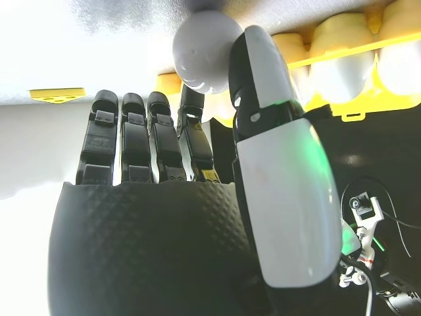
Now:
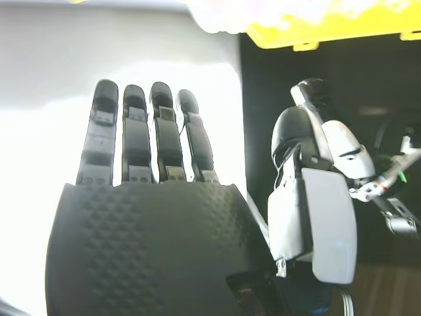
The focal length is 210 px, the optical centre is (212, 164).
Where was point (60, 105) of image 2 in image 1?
[21, 190]
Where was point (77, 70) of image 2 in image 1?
[43, 155]
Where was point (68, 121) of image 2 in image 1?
[29, 206]
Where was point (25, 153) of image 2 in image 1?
out of view
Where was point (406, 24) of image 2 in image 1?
[339, 108]
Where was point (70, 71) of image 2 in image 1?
[35, 157]
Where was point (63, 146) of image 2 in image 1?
[21, 233]
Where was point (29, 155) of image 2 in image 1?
out of view
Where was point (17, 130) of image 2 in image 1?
out of view
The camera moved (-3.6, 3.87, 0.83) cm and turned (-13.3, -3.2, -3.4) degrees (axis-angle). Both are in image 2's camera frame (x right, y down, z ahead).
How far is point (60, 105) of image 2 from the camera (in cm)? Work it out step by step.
Match in image 1: (21, 190)
Lens distortion: too large to triangulate
Depth ≈ 28.6 cm
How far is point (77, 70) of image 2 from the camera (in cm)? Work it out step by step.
Match in image 1: (43, 155)
Lens distortion: too large to triangulate
Depth ≈ 29.4 cm
